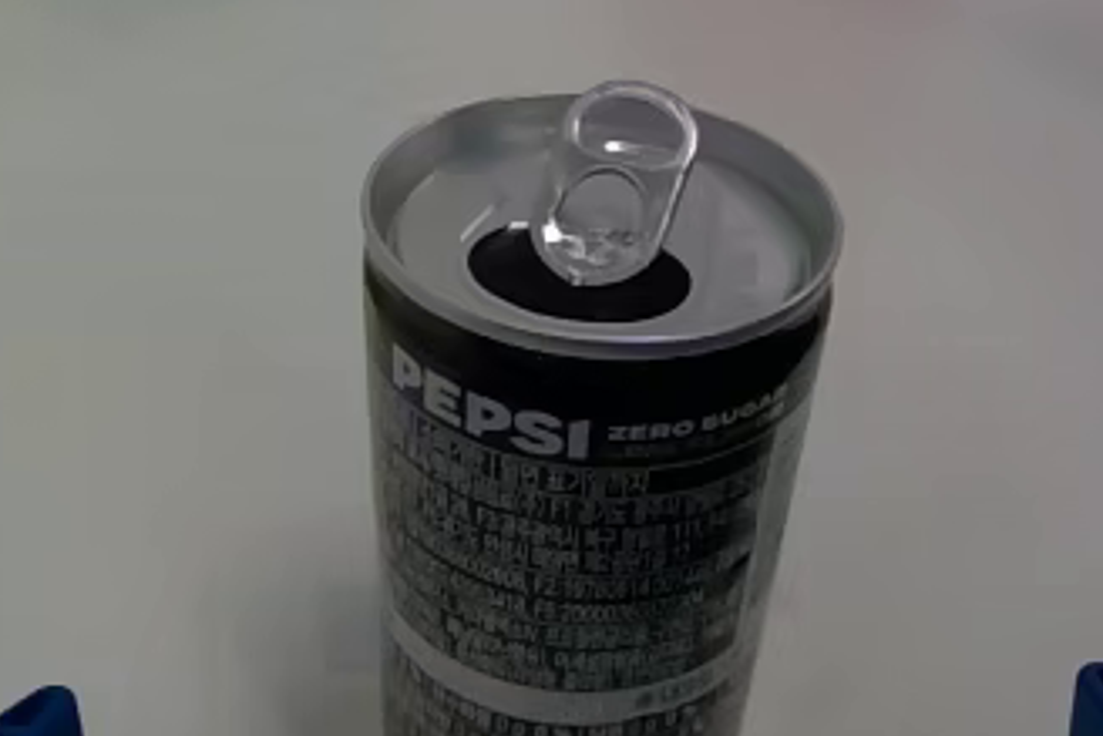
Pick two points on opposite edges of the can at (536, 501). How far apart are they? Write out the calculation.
Physical span ≈ 4.9 cm
Edge pixels: (375, 506), (792, 495)
Apparent span = √((792 - 375)² + (506 - 495)²) = 417 px
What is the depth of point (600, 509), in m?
0.136
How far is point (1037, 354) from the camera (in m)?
0.302
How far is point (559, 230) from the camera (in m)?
0.144
